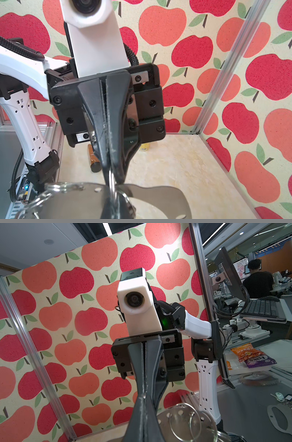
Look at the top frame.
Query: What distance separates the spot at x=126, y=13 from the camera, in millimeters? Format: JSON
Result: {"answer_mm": 624}
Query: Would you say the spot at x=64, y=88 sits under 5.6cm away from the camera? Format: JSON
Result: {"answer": false}
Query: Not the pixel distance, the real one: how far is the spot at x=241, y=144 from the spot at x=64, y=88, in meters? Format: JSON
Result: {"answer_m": 0.838}
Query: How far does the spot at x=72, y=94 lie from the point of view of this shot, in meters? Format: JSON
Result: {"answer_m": 0.143}
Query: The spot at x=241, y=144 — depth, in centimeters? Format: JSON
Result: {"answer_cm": 82.2}
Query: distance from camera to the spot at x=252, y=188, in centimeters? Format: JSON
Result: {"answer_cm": 76.9}
